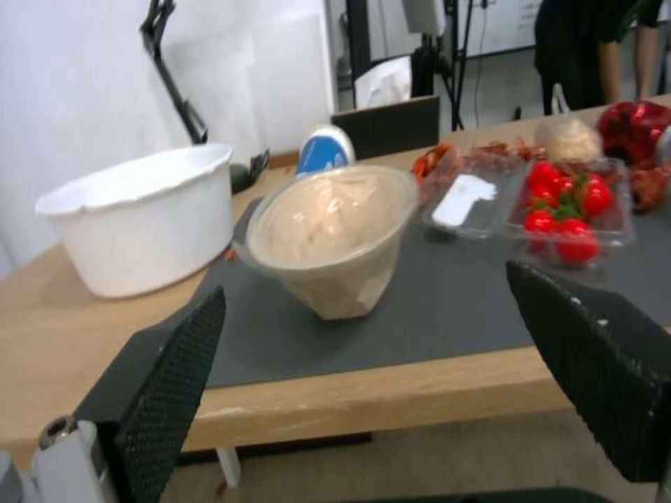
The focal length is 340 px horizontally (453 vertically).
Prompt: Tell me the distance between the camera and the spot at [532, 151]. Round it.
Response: 48 centimeters

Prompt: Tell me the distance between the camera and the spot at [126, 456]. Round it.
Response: 7 centimeters

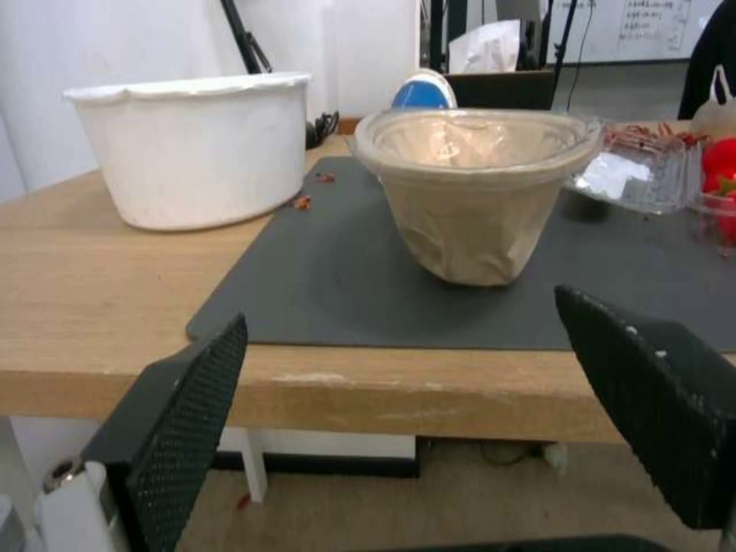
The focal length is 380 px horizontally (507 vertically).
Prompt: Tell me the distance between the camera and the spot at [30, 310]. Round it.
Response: 24 centimeters

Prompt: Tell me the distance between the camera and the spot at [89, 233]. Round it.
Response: 35 centimeters

